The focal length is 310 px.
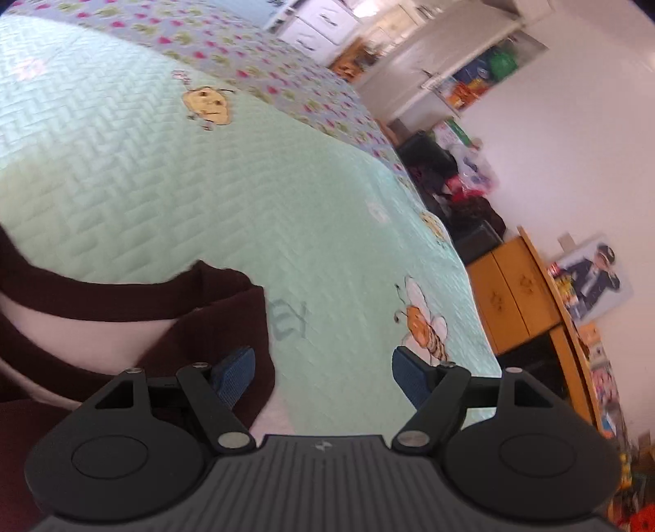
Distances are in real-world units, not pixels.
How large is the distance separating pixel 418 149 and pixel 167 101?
4.476ft

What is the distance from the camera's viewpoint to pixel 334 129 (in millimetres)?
619

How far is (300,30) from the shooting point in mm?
1412

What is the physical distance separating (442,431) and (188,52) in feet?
1.89

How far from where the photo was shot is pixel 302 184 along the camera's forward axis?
0.38m

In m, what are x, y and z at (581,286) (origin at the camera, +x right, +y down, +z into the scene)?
(1.344, 0.043, 1.150)

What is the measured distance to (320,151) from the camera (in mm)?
469

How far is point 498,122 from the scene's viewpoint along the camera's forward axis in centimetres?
162.3

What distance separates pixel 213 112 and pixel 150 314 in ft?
0.93

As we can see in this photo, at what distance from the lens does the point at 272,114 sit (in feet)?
1.42

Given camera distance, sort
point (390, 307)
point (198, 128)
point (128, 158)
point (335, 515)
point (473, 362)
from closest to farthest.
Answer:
1. point (335, 515)
2. point (128, 158)
3. point (198, 128)
4. point (390, 307)
5. point (473, 362)

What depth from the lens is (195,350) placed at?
0.16m

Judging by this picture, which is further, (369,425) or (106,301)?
(369,425)

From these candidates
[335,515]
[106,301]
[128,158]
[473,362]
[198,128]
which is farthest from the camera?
[473,362]

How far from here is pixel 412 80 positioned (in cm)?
195.0

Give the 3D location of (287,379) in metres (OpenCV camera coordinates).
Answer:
(-0.025, 0.074, 0.212)

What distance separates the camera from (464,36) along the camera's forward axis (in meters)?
1.61

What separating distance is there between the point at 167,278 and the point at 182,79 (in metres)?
0.31

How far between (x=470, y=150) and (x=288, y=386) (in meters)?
1.94

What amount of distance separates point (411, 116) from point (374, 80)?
2.041 ft

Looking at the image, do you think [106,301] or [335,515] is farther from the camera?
[106,301]

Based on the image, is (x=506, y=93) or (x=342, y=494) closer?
(x=342, y=494)

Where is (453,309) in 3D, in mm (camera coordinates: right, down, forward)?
(241, 59, 524)
